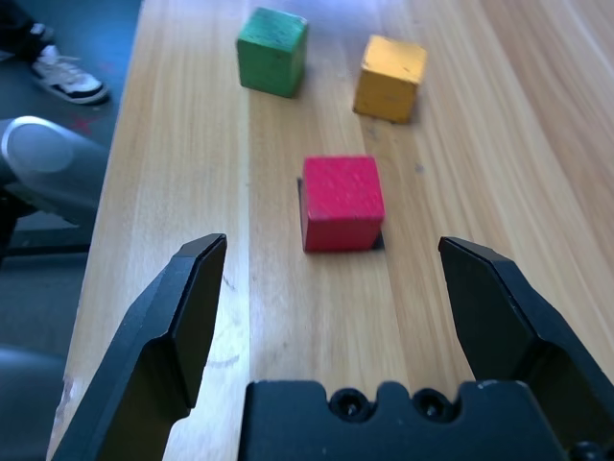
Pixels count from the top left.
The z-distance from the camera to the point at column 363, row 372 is 193 millimetres.
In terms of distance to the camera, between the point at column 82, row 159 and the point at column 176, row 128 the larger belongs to the point at column 82, row 159.
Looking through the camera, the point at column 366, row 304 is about 210 millimetres away.
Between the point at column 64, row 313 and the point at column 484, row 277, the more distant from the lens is the point at column 64, row 313.
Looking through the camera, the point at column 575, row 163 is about 270 millimetres away.
